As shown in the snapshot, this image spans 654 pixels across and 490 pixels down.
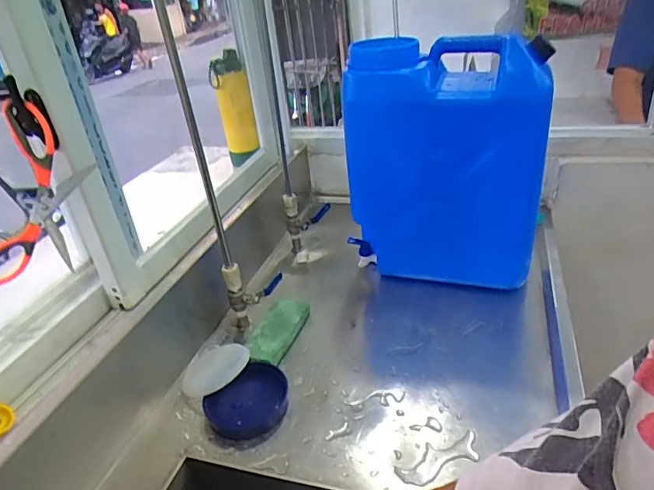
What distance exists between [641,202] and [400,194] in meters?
0.538

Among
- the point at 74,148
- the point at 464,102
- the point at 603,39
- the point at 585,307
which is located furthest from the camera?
the point at 603,39

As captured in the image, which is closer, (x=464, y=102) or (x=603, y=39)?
(x=464, y=102)

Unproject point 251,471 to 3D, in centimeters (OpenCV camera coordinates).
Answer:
(-9.7, 29.2, 61.9)

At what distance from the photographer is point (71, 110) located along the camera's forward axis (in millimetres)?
609

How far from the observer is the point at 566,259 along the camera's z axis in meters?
1.084

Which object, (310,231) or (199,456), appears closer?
(199,456)

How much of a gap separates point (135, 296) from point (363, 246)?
16.64 inches

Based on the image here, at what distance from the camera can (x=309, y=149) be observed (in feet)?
4.092

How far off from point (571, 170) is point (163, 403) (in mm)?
914

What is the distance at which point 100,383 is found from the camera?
749mm

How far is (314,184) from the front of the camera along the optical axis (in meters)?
1.268

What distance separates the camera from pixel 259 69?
42.36 inches

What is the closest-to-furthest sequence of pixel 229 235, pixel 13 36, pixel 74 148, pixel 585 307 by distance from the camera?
pixel 13 36 → pixel 74 148 → pixel 229 235 → pixel 585 307

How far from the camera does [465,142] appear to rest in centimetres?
77.7

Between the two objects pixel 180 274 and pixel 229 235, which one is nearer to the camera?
pixel 180 274

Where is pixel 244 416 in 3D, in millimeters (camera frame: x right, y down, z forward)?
(-118, 247, 689)

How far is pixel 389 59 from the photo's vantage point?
2.319 ft

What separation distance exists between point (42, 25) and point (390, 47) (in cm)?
45.3

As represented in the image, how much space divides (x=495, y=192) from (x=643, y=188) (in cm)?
34.7

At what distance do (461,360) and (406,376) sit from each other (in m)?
0.096

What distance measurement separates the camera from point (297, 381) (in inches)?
29.12

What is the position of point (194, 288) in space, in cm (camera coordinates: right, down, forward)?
(-21.8, 7.1, 79.3)
